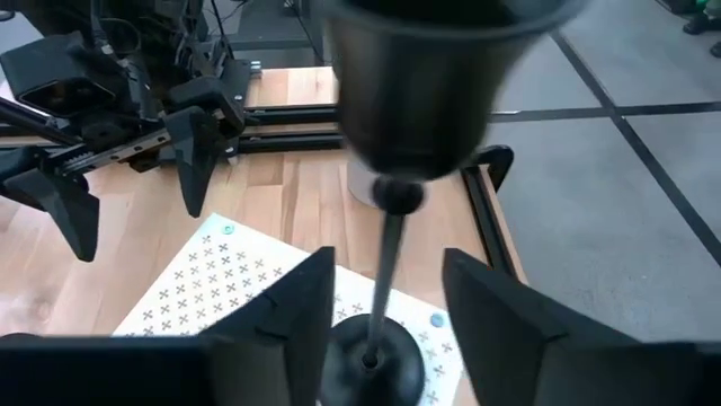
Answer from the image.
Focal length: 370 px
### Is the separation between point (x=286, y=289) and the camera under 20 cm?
yep

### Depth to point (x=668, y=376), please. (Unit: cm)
3.8 cm

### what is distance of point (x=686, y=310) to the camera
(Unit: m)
1.261 m

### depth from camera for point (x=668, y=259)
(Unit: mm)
1368 mm

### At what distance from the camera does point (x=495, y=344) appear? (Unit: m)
0.074 m

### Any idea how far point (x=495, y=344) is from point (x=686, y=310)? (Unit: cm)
166.5 cm

